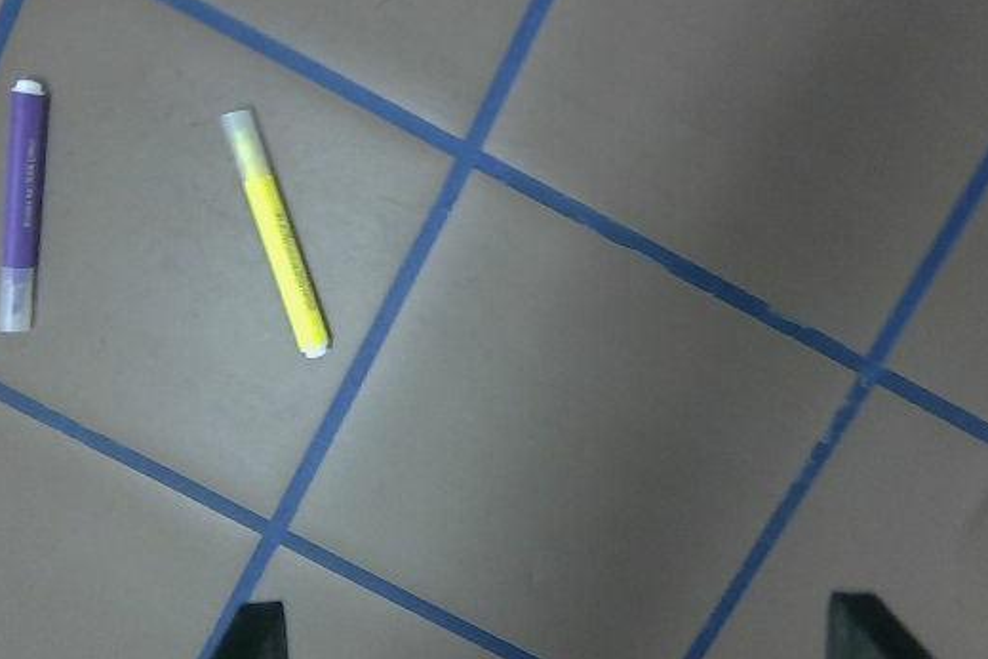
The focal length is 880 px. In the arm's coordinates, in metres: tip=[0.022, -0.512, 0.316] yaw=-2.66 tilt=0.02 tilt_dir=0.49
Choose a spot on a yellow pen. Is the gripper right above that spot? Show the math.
Yellow pen: pixel (273, 219)
Going straight down, the gripper lands at: (519, 338)
Error right in the picture: about -0.128 m
Error up in the picture: about 0.067 m
Picture right, in the arm's axes = (cos(yaw), sin(yaw)) = (cos(-2.66), sin(-2.66)) = (-0.886, -0.463)
Picture up, in the arm's axes = (-sin(yaw), cos(yaw)) = (0.463, -0.886)
Move = error right * picture right + error up * picture up = -0.128 * (-0.886, -0.463) + 0.067 * (0.463, -0.886) = (0.144, 0.000) m
New position = tip + move = (0.022, -0.512) + (0.144, 0.000) = (0.166, -0.512) m
Distance to move = sqrt(0.144^2 + 0.000^2) = 0.144 m
Lined up (within 0.02 m)? 0.144 >= 0.02, so no
